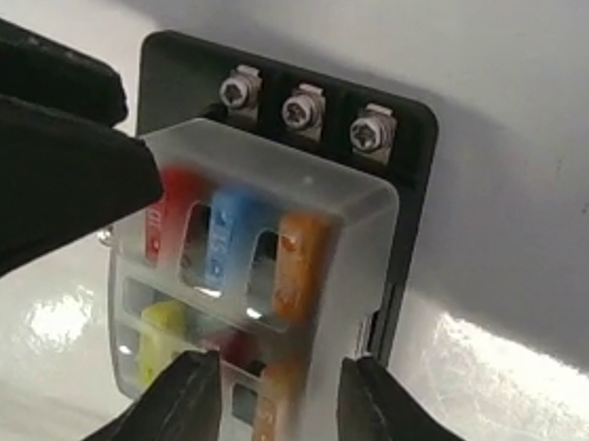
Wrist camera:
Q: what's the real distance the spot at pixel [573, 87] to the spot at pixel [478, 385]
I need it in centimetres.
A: 6.1 centimetres
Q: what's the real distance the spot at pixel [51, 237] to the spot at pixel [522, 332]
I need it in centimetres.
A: 8.6 centimetres
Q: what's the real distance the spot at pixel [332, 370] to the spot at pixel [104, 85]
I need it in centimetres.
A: 6.9 centimetres
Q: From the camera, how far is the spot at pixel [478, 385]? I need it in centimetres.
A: 16.3 centimetres
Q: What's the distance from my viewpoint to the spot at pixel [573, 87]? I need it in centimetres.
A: 13.7 centimetres
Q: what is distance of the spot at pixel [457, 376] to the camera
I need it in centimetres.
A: 16.5 centimetres
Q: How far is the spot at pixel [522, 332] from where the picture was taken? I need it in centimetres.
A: 15.4 centimetres
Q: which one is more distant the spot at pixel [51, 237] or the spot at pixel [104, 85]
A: the spot at pixel [104, 85]
